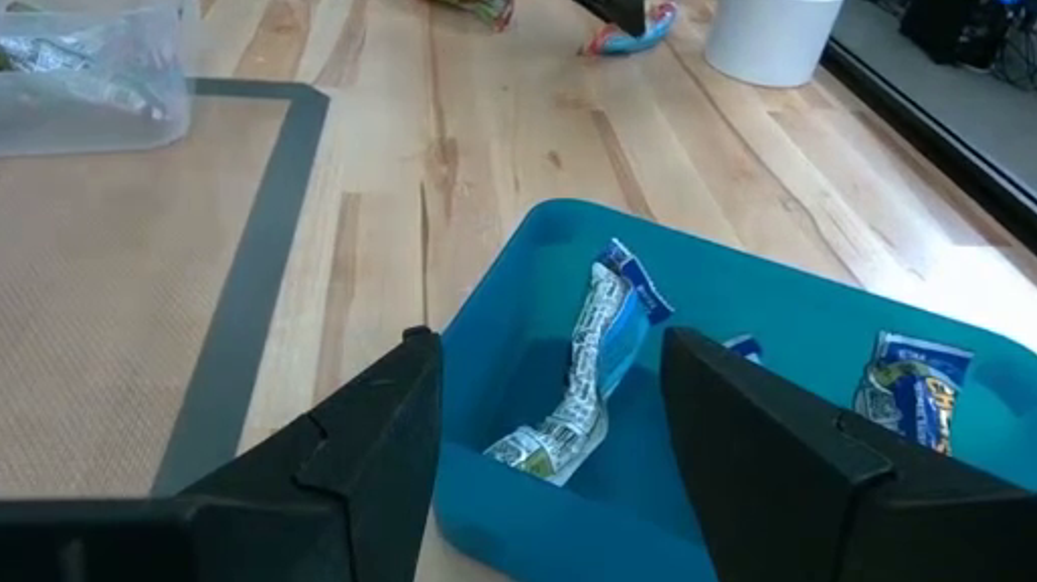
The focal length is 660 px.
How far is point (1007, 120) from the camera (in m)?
2.67
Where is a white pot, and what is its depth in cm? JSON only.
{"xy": [771, 33], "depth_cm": 51.4}
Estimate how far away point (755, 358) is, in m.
0.25
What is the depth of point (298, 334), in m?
0.28
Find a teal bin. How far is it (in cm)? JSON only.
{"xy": [595, 538], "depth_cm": 17.4}
